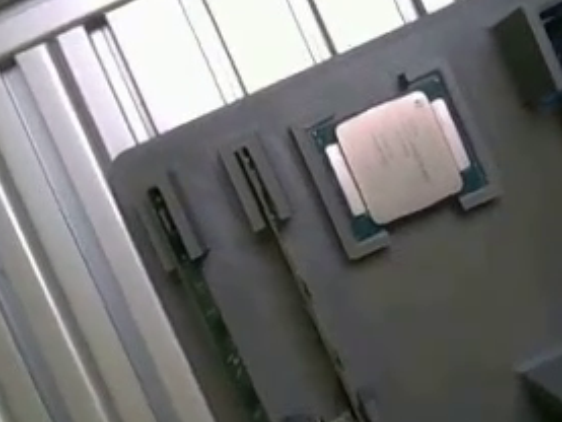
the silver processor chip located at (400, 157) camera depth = 30 centimetres
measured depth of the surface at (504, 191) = 32 centimetres
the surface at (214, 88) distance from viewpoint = 32 centimetres
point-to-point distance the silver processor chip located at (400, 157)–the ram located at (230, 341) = 10 centimetres
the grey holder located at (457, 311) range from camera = 32 centimetres
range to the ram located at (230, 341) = 31 centimetres
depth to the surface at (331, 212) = 31 centimetres
